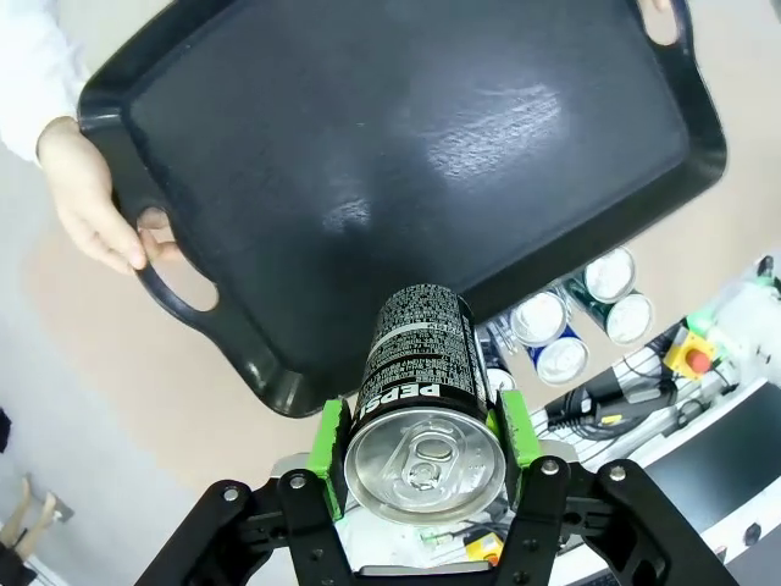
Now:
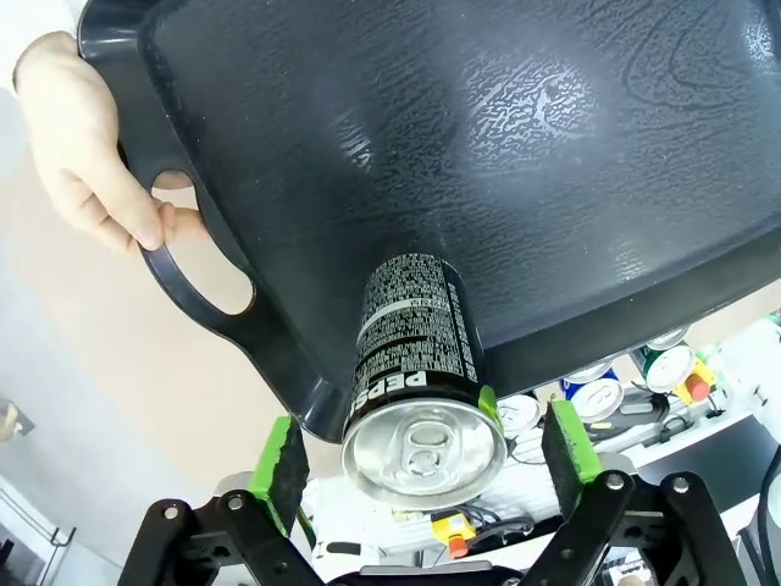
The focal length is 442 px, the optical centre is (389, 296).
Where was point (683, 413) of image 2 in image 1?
[697, 395]
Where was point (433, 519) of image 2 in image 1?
[466, 542]
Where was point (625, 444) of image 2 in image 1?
[646, 437]
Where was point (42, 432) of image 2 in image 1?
[81, 516]
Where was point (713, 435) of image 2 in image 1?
[730, 412]
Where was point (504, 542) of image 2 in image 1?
hidden
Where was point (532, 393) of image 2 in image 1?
[504, 368]
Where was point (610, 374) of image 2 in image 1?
[570, 332]
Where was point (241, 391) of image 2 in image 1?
[253, 421]
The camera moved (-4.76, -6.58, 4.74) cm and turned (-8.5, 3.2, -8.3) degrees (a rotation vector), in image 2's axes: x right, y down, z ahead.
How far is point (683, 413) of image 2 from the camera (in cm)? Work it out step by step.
In image 1: (697, 395)
Lens distortion: too large to triangulate
Depth by eye ~ 74.1 cm
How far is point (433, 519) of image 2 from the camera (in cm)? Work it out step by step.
In image 1: (466, 542)
Lens distortion: too large to triangulate
Depth by eye ~ 85.0 cm
